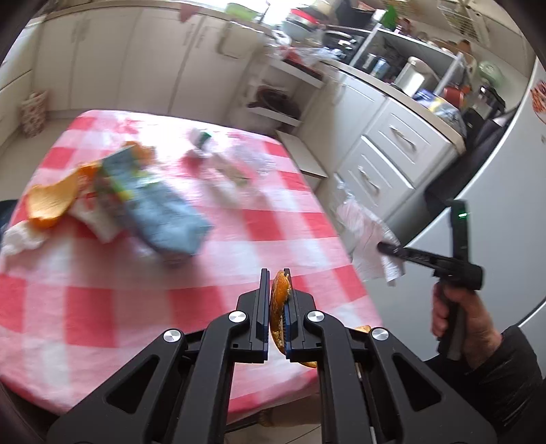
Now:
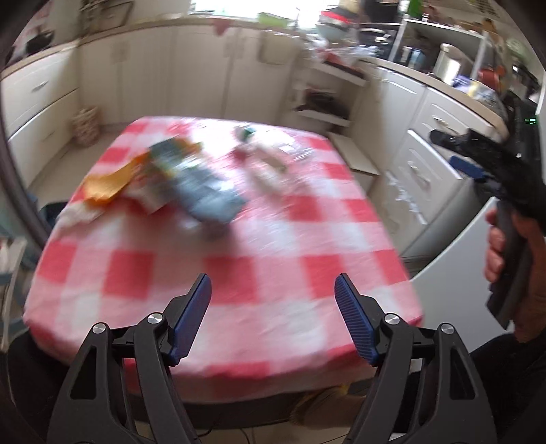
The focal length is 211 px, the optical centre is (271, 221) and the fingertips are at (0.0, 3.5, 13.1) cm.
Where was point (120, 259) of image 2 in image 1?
[77, 298]
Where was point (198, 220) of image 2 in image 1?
[160, 251]
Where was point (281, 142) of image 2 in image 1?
[241, 151]
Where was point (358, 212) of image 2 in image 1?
[317, 227]
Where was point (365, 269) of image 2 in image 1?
[328, 289]
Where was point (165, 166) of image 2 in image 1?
[119, 185]
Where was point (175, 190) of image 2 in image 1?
[132, 215]
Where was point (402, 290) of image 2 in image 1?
[363, 305]
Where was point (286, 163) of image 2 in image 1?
[246, 175]
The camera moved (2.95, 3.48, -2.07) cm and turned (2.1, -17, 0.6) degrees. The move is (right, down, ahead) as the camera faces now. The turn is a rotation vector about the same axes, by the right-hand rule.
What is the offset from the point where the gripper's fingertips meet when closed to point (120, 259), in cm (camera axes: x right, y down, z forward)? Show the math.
Same point in image 1: (77, 298)
Lens distortion: too large to triangulate
Estimated depth ≈ 18.1 cm
Right of the camera ≈ -16.2 cm
Down from the camera ≈ 4.0 cm
From the fingertips = (right, down, depth) − fingertips = (-16.2, 4.0, 18.1) − (0.0, 3.5, 13.1) = (-16.2, 0.5, 5.0) cm
Between the fingers? no
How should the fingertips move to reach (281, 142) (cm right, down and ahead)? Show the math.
Same point in image 1: (241, 151)
Lens distortion: small
With the camera's turn undone = (241, 151) rotated by (-2.1, 17, -0.6) degrees = (303, 159)
Parallax in x = 303 − 281 = 22 px
Pixels from centre = 303 − 271 = 32 px
Depth = (focal length × move right − pixels from centre × move ahead) / parallax = (211 × 2.95 − 32 × (-2.07)) / 22 = (622.45 − (-66.24)) / 22 = 688.69 / 22 = 31.3 cm
Right of the camera ≈ 1.6 cm
Down from the camera ≈ -12.4 cm
From the fingertips = (right, down, depth) − fingertips = (1.6, -12.4, 31.3) − (0.0, 3.5, 13.1) = (1.6, -15.9, 18.2) cm
Between the fingers? no
